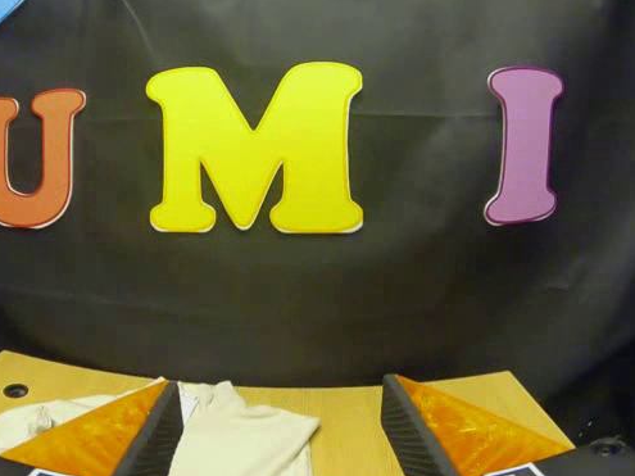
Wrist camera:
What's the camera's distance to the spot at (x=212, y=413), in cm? 68.1 centimetres
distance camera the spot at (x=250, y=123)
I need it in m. 0.699 metres
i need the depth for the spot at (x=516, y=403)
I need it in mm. 709 millimetres
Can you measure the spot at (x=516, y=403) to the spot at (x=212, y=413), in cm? 59.7 centimetres
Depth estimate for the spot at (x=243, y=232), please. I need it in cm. 73.9 centimetres
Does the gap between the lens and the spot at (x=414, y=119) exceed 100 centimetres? no
